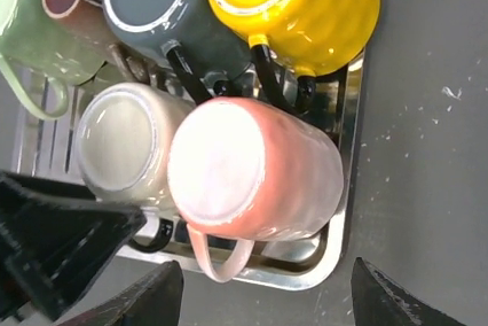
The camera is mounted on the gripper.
Would you say the pink mug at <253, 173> is wider than 19 cm? Return JSON.
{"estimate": false}
Vertical direction only, in the image: which way is the metal tray at <286, 265> from the pink mug, up or down? Return JSON.
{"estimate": "down"}
